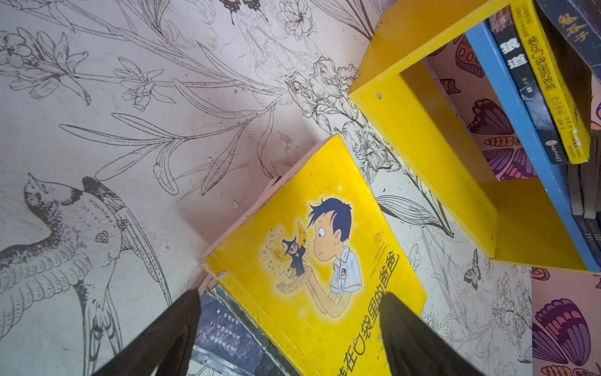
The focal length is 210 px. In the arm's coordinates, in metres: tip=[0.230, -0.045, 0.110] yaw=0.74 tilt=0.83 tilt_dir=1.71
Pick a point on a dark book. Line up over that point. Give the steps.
Dark book: pixel (223, 342)
Going straight down, the gripper lands at: (241, 279)
Error right in the picture ≈ 0.000 m
Error up in the picture ≈ -0.049 m
Picture right, in the arm's axes = (cos(yaw), sin(yaw)) = (cos(0.74), sin(0.74)) = (0.738, 0.674)
Picture up, in the arm's axes = (-sin(yaw), cos(yaw)) = (-0.674, 0.738)
Move = error right × picture right + error up × picture up = 0.000 × (0.738, 0.674) + (-0.049) × (-0.674, 0.738) = (0.033, -0.036) m
Target = tip + move = (0.230, -0.045) + (0.033, -0.036) = (0.263, -0.081) m
Length of the move = √(0.033² + (-0.036)²) = 0.049 m
Lined up before moving (within 0.02 m)? 0.049 ≥ 0.02, so no
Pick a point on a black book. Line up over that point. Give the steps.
Black book: pixel (530, 93)
Going straight down, the gripper lands at: (241, 279)
Error right in the picture ≈ 0.256 m
Error up in the picture ≈ 0.155 m
Picture right, in the arm's axes = (cos(yaw), sin(yaw)) = (cos(0.74), sin(0.74)) = (0.738, 0.674)
Picture up, in the arm's axes = (-sin(yaw), cos(yaw)) = (-0.674, 0.738)
Move = error right × picture right + error up × picture up = 0.256 × (0.738, 0.674) + 0.155 × (-0.674, 0.738) = (0.084, 0.287) m
Target = tip + move = (0.230, -0.045) + (0.084, 0.287) = (0.314, 0.242) m
Length of the move = √(0.084² + 0.287²) = 0.299 m
Lined up before moving (within 0.02 m)? 0.299 ≥ 0.02, so no
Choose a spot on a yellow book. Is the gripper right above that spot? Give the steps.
Yellow book: pixel (311, 260)
Going straight down, the gripper lands at: (241, 279)
Error right in the picture ≈ 0.058 m
Error up in the picture ≈ 0.008 m
Picture right, in the arm's axes = (cos(yaw), sin(yaw)) = (cos(0.74), sin(0.74)) = (0.738, 0.674)
Picture up, in the arm's axes = (-sin(yaw), cos(yaw)) = (-0.674, 0.738)
Move = error right × picture right + error up × picture up = 0.058 × (0.738, 0.674) + 0.008 × (-0.674, 0.738) = (0.037, 0.045) m
Target = tip + move = (0.230, -0.045) + (0.037, 0.045) = (0.267, 0.000) m
Length of the move = √(0.037² + 0.045²) = 0.058 m
Lined up (within 0.02 m)? 0.058 ≥ 0.02, so no
